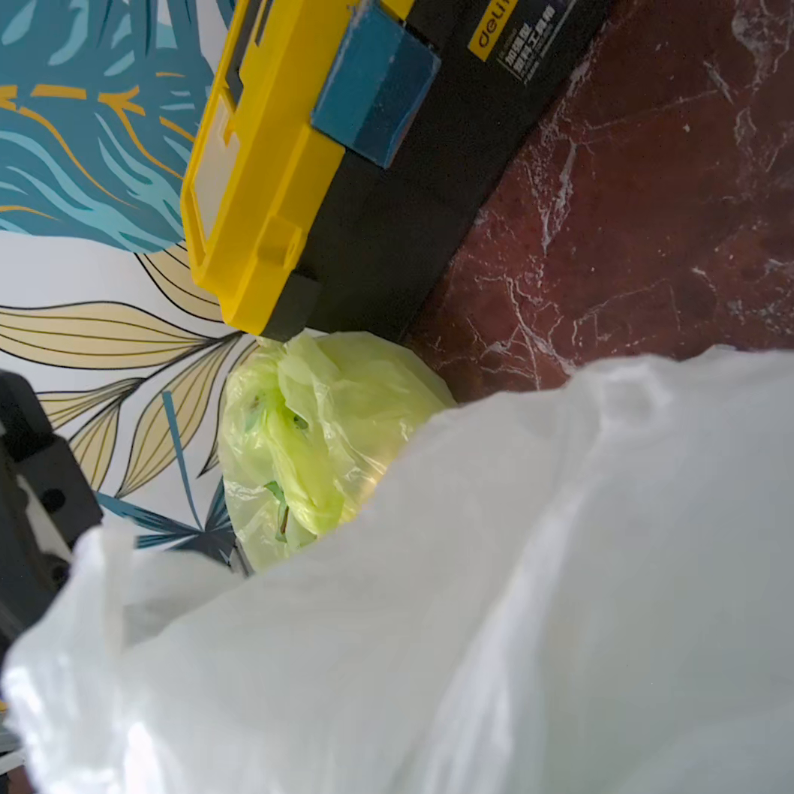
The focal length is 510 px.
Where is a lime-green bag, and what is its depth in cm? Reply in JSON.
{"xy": [327, 401], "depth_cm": 32.7}
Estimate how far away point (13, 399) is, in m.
0.141
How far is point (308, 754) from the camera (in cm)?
8.2
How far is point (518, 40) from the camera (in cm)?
31.6
